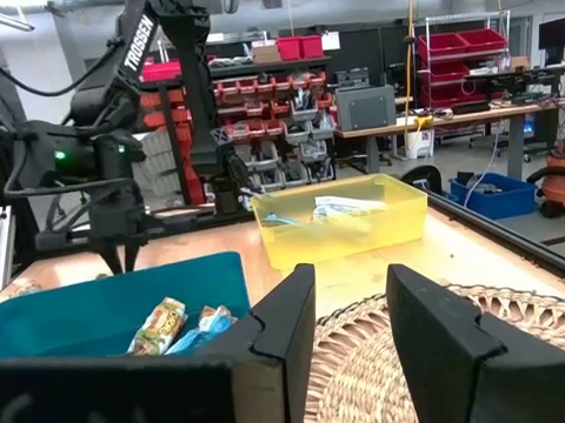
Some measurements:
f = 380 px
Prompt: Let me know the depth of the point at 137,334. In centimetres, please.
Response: 41.4

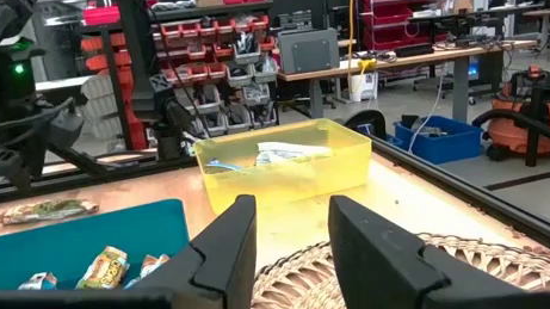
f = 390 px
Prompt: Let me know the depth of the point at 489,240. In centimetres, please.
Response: 43.5

